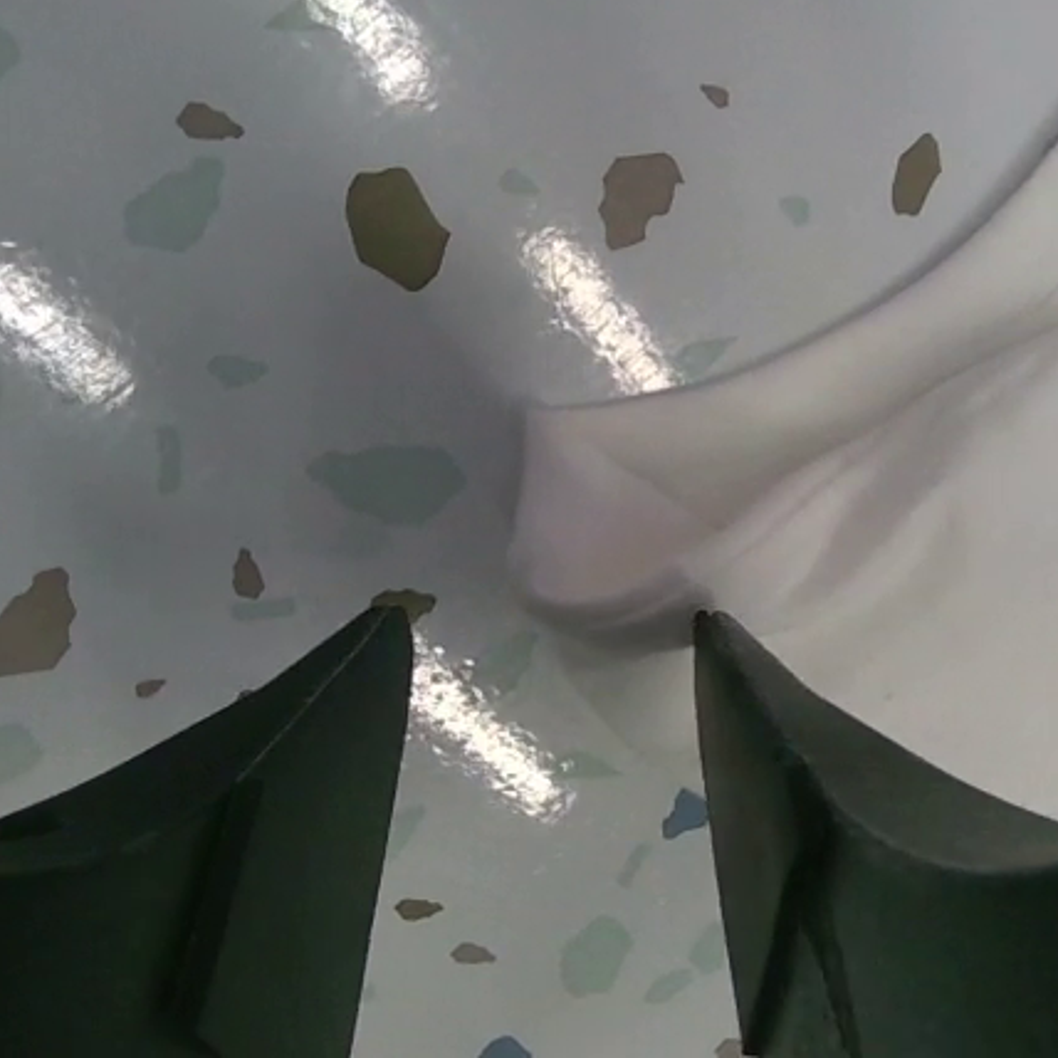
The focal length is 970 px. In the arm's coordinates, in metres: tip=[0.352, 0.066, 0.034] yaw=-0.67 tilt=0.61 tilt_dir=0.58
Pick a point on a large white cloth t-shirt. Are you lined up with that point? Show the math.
Large white cloth t-shirt: pixel (1044, 512)
Going straight down, the gripper lands at: (530, 588)
Offset right in the picture ≈ 0.090 m
Offset up in the picture ≈ 0.012 m
Picture right, in the arm's axes = (cos(yaw), sin(yaw)) = (cos(-0.67), sin(-0.67)) = (0.784, -0.621)
Picture up, in the arm's axes = (-sin(yaw), cos(yaw)) = (0.621, 0.784)
Move = offset right * picture right + offset up * picture up = 0.090 * (0.784, -0.621) + 0.012 * (0.621, 0.784) = (0.078, -0.046) m
New position = tip + move = (0.352, 0.066) + (0.078, -0.046) = (0.430, 0.020) m
Distance to move = sqrt(0.078^2 + (-0.046)^2) = 0.091 m
Lined up (within 0.02 m)? 0.091 >= 0.02, so no
